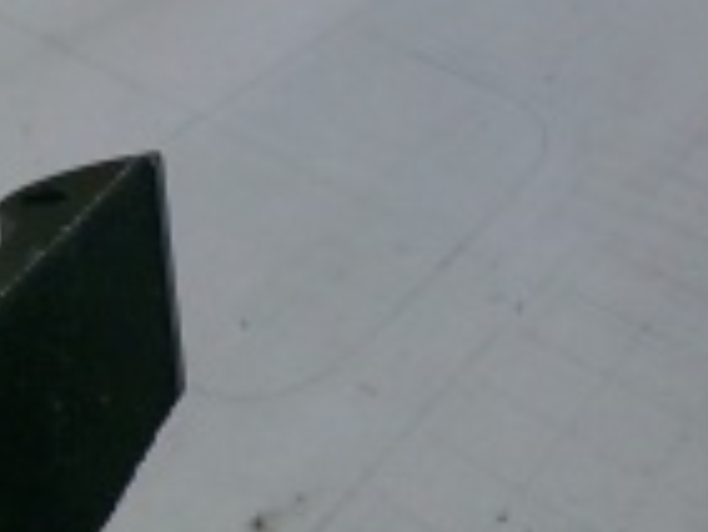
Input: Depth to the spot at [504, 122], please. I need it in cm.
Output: ~34.4 cm
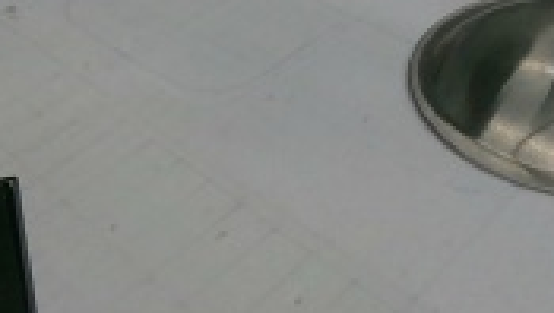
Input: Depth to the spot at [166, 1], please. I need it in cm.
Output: ~39.8 cm
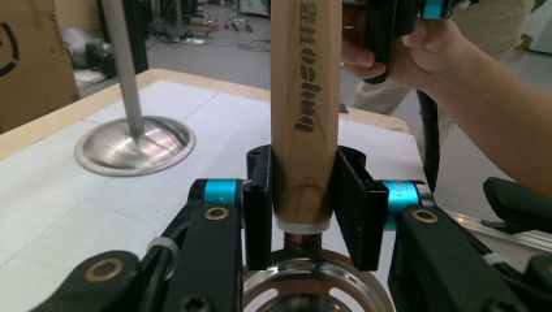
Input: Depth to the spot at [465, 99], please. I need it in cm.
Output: ~27.2 cm
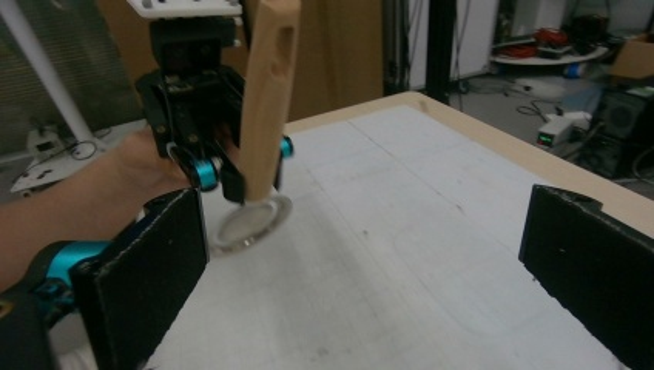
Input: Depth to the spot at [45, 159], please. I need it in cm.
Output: ~223.4 cm
